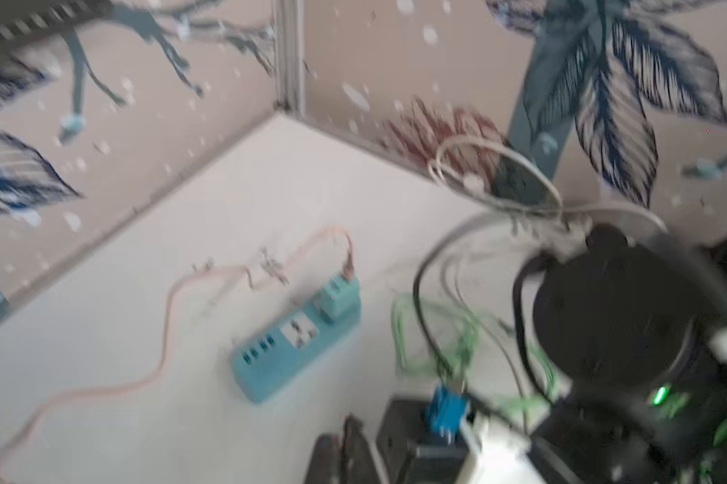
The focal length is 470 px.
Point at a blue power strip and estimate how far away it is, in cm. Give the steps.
Position in the image: (298, 352)
Endpoints: (238, 385), (359, 294)
Apparent size = √((359 − 238)² + (385 − 294)²) = 151 px
Real size ≈ 15.8 cm
Depth = focal length × real size / apparent size = 470 × 15.8 / 151 = 49.2 cm
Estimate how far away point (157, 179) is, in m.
0.763
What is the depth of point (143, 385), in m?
0.515
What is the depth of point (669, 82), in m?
0.579
